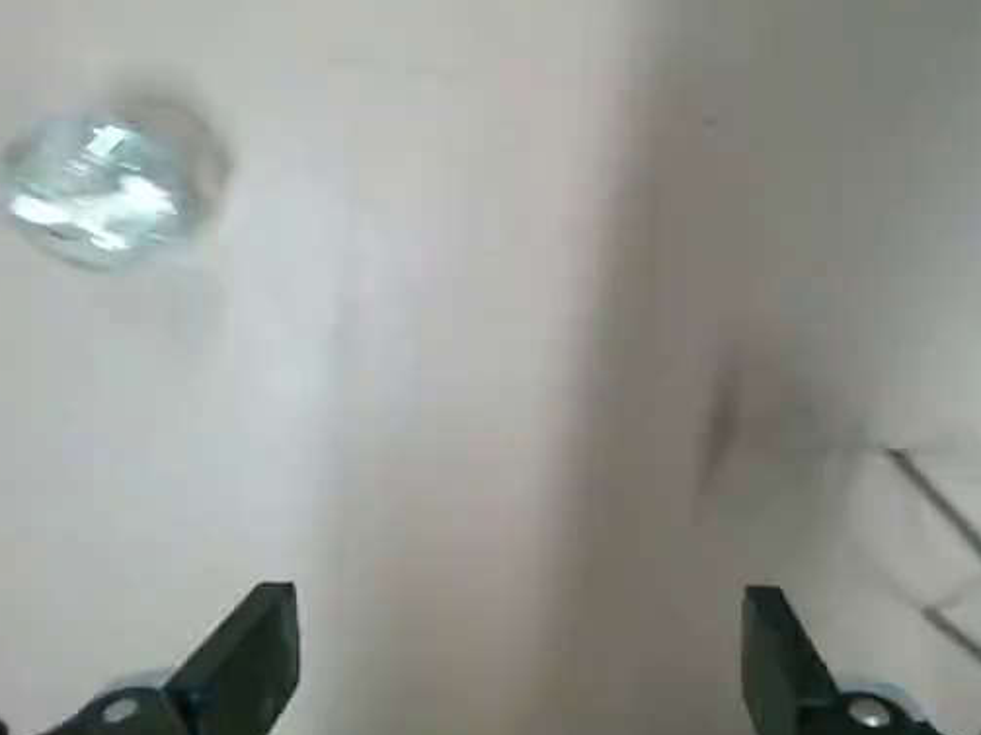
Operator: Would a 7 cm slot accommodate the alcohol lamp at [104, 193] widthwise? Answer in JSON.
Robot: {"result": false}
